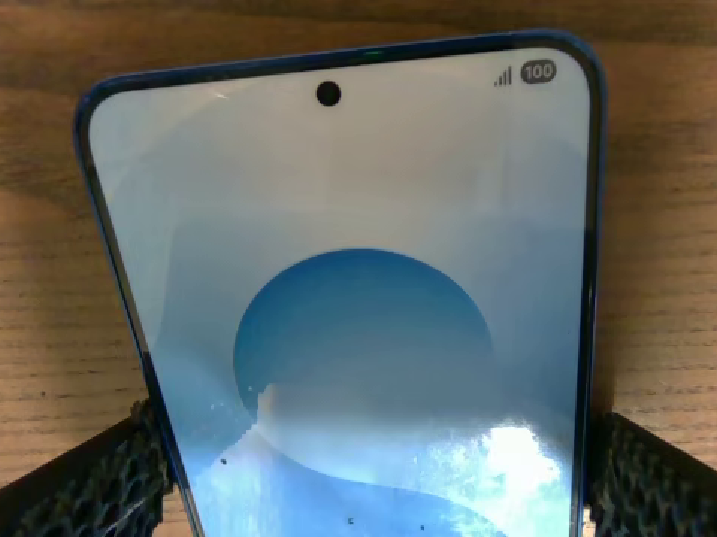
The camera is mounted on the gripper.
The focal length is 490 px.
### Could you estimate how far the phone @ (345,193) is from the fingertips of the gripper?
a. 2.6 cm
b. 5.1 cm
b

